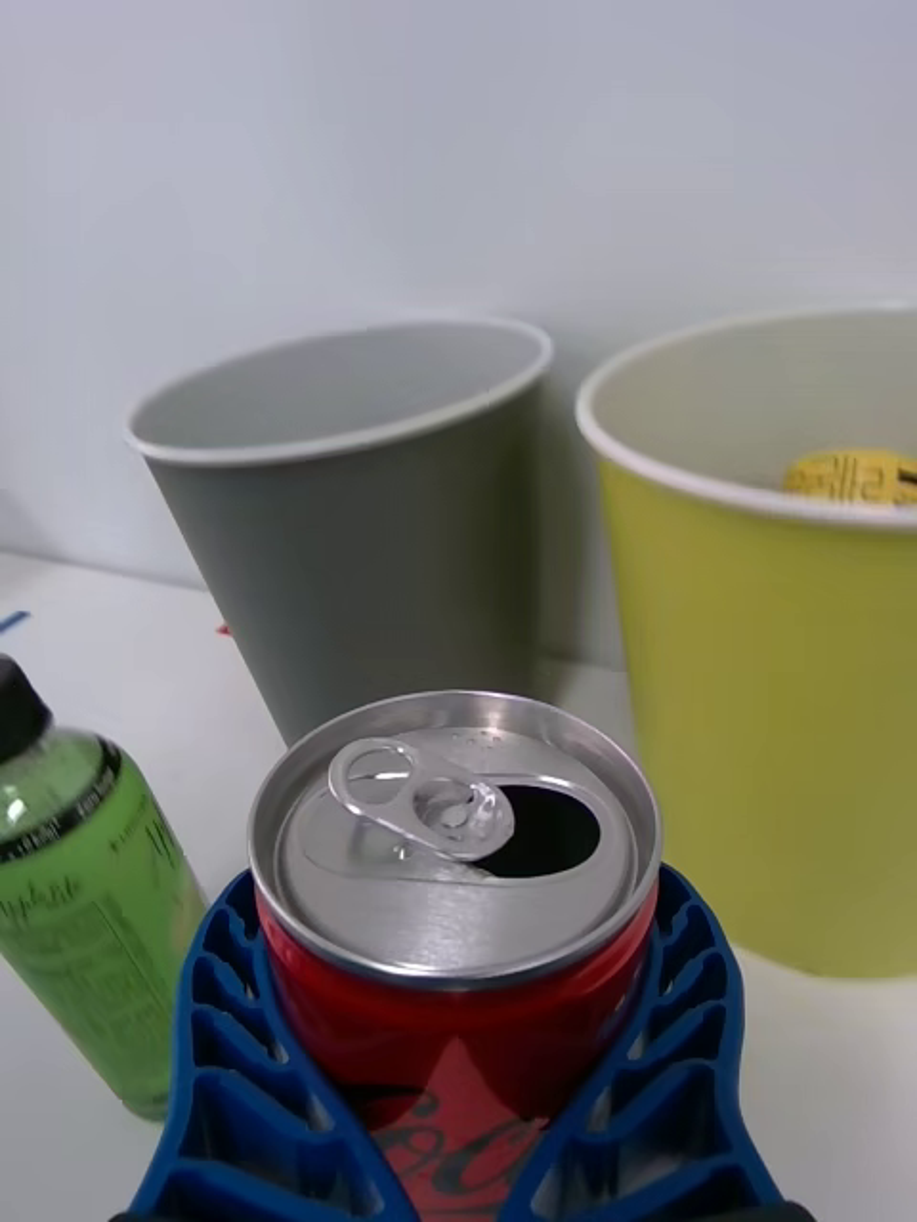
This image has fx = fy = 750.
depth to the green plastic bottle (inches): 9.3
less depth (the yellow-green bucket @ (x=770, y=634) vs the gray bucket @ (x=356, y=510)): yellow-green bucket
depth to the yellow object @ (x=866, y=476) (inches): 13.2
